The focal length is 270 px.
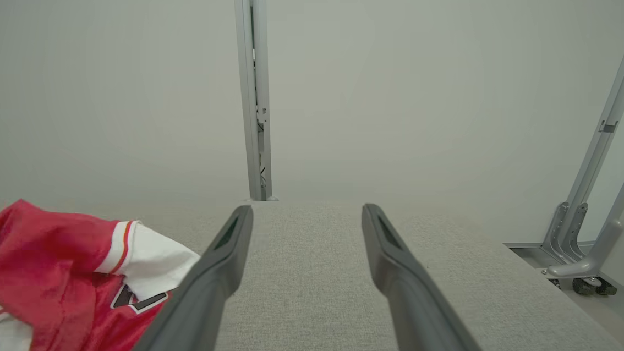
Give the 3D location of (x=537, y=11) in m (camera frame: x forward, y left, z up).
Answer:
(0.632, -0.544, 0.395)

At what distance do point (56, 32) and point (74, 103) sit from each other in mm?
167

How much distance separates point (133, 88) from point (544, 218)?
123.7cm

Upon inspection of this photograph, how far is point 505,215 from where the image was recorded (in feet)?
2.78

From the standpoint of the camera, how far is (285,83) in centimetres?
68.0

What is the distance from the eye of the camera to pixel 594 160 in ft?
2.48

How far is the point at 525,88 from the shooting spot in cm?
69.9

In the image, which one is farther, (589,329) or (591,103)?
(591,103)

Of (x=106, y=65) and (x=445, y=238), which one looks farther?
(x=106, y=65)

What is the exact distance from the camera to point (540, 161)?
0.77 meters

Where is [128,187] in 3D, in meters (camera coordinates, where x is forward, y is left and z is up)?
(0.727, 0.507, -0.034)

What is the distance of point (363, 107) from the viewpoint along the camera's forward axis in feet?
2.33

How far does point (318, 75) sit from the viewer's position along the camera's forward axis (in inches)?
26.61

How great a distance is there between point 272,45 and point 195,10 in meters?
0.19

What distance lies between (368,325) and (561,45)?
2.749ft

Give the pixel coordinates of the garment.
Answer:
(44,277)

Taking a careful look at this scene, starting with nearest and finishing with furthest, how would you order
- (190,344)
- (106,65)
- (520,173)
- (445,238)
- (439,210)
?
(190,344)
(445,238)
(439,210)
(106,65)
(520,173)

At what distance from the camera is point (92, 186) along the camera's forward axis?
71.5 cm
